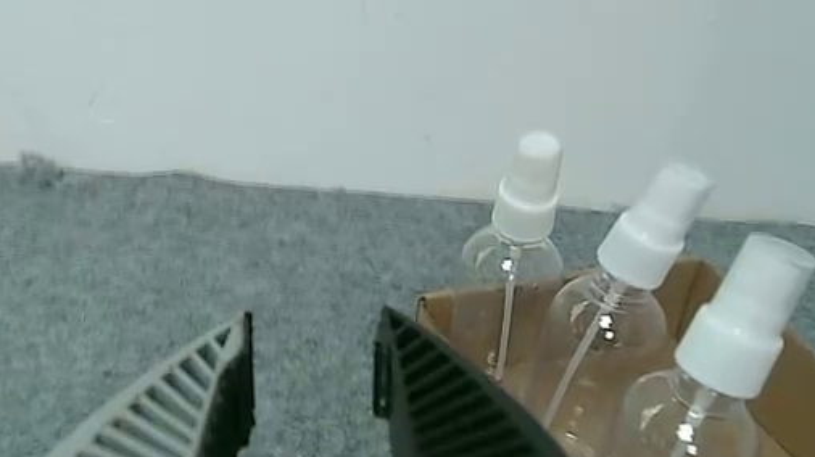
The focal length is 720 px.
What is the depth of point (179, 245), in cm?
53.7
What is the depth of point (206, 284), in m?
0.501
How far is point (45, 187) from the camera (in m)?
0.593
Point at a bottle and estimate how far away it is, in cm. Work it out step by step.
Location: (603, 338)
Endpoints: (578, 278), (667, 338)
Apparent size = √((667 − 578)² + (338 − 278)²) = 107 px
Real size ≈ 4.3 cm
Depth = focal length × real size / apparent size = 720 × 4.3 / 107 = 28.9 cm
